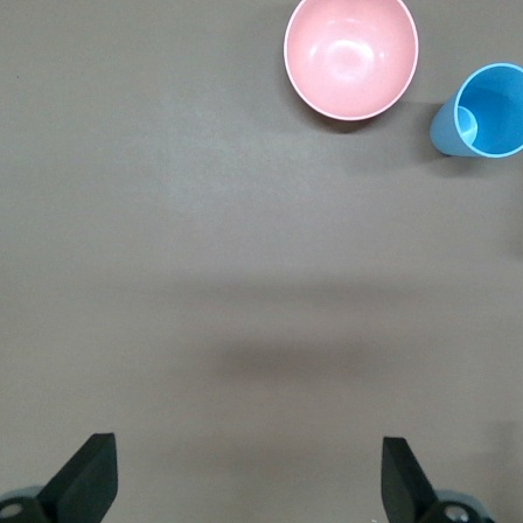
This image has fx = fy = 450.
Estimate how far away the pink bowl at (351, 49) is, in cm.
45.0
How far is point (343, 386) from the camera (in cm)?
56.1
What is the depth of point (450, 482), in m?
0.59
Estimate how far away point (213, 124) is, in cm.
50.6
